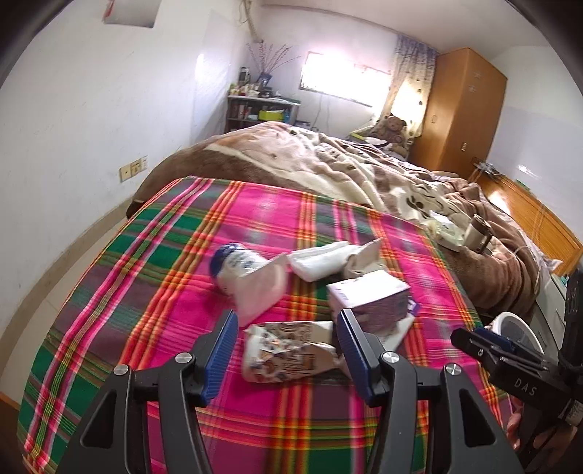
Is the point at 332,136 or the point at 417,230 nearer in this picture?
the point at 417,230

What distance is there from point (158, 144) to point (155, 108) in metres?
0.26

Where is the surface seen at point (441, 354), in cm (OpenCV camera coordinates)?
(18.4, 11.9, 20.7)

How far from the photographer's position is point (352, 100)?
2048 mm

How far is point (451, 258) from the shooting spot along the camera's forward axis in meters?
0.56

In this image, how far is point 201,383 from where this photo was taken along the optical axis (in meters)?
0.07

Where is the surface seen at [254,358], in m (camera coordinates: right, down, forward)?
(-0.026, 0.075, 0.151)

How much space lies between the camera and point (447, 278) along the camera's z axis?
327 mm

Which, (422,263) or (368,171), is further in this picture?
(368,171)

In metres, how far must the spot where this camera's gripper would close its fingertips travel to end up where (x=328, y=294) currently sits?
0.09

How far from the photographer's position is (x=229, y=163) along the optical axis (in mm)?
567

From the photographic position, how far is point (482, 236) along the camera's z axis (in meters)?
0.59

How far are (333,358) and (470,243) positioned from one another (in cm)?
79.3

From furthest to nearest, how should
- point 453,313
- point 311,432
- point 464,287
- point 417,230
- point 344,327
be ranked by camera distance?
point 464,287
point 417,230
point 453,313
point 311,432
point 344,327

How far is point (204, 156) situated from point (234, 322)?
0.60 m

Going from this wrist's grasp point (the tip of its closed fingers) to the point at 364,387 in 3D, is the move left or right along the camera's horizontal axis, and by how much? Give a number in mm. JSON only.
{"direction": "right", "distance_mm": 27}

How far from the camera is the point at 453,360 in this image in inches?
7.86

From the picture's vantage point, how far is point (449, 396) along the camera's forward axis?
0.05 metres

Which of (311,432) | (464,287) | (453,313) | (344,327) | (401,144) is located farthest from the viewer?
(401,144)

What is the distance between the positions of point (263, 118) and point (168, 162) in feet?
5.87

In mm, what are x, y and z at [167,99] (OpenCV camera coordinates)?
(-796, -1025, 1043)

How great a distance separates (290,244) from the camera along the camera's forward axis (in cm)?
31.1

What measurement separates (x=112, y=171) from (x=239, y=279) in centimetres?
123.6

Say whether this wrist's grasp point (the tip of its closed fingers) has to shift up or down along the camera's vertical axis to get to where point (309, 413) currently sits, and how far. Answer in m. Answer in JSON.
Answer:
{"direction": "down", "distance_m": 0.092}

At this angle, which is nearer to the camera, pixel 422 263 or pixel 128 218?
pixel 422 263

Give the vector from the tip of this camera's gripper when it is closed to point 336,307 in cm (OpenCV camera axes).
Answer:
(4.5, 1.4, 7.7)

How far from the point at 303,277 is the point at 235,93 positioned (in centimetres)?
238.1
